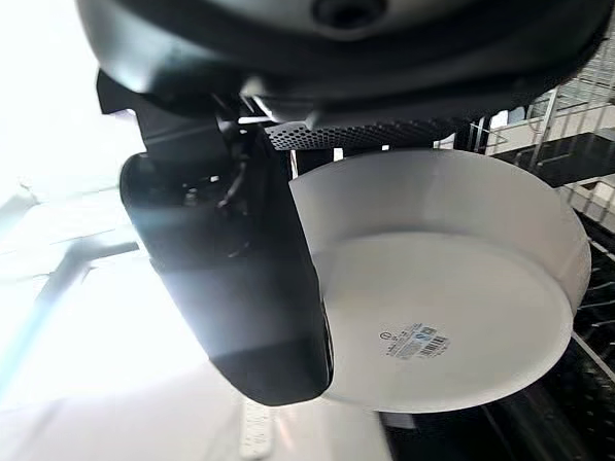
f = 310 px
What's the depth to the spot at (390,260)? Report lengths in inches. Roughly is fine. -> 4 inches
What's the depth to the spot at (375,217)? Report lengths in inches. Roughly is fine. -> 4 inches
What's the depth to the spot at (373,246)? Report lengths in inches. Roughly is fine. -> 4 inches
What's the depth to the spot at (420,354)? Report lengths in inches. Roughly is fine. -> 6 inches
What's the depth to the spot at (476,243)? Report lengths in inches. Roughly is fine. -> 4 inches
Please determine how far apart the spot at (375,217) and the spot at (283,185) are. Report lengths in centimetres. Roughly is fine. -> 5 centimetres
